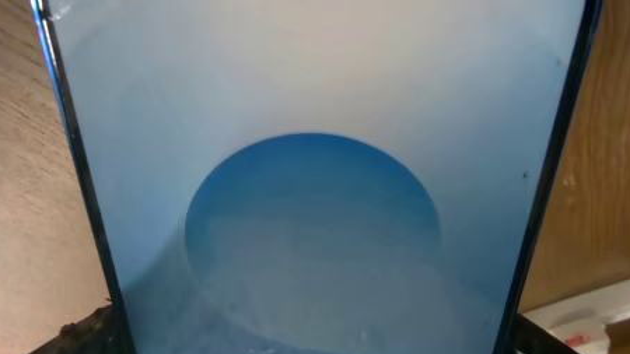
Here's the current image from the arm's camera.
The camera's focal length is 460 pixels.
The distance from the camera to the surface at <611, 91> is 214 millimeters.
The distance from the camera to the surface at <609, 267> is 419 millimeters.
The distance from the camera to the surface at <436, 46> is 66 millimeters.
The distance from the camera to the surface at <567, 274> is 413 millimeters.
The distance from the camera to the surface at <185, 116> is 71 millimeters.
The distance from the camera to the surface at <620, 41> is 188 millimeters.
